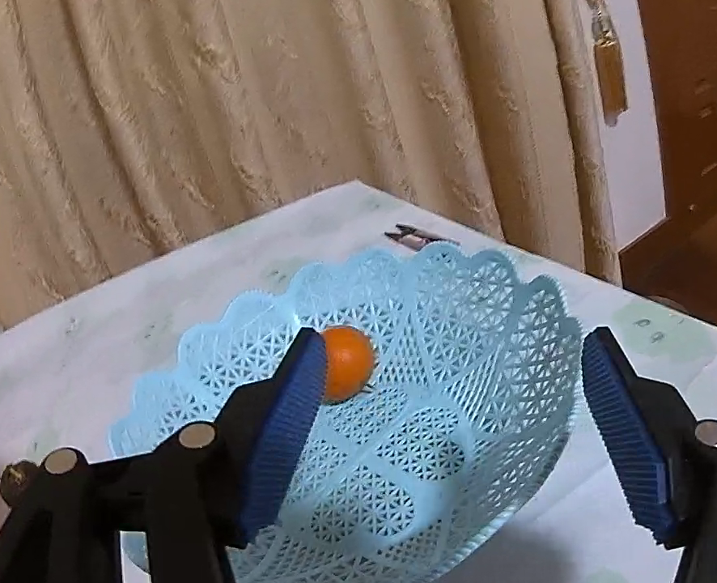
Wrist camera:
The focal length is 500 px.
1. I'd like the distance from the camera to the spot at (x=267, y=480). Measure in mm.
85 millimetres.
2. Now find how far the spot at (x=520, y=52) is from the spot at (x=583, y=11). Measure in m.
0.384 metres.
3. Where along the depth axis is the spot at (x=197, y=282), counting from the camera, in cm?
49.3 centimetres.
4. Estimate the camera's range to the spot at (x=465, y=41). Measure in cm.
80.8 centimetres.
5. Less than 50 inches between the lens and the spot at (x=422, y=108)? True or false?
True.
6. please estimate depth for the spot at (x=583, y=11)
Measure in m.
0.964 metres.
